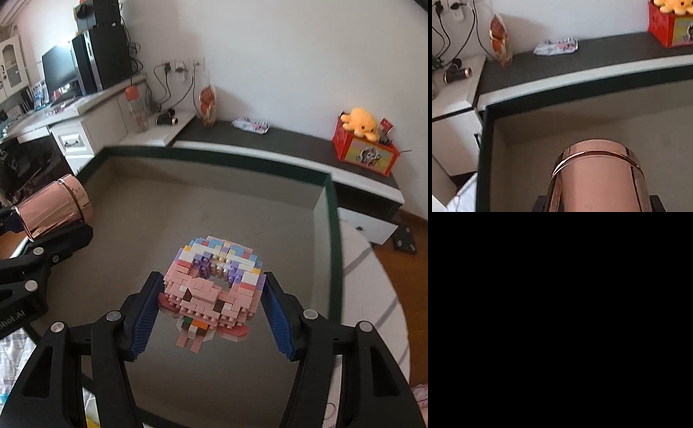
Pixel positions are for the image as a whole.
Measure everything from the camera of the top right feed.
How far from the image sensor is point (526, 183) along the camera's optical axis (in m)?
0.207

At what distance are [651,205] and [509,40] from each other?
44.36 inches

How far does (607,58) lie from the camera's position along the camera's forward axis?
97.7cm

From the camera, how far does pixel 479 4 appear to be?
991 mm

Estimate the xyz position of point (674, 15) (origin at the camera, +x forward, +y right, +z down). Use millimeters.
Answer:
(905, 449, -390)

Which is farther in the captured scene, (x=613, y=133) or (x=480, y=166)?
(x=613, y=133)

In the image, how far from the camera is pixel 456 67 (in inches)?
40.31

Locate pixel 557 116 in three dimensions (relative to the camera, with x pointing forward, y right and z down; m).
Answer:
(0.232, -0.005, 0.010)

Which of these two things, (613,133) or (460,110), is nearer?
(613,133)

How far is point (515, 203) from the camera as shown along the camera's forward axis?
188mm

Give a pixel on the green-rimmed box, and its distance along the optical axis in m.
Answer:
[482, 178], 0.162 m

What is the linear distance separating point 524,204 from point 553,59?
35.42 inches

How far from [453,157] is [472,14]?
2.063ft

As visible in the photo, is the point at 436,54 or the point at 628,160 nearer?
the point at 628,160

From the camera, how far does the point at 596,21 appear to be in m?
1.120

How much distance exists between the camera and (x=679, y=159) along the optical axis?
0.656 ft

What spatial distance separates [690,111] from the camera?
0.796 ft

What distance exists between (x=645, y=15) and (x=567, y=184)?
1.202m
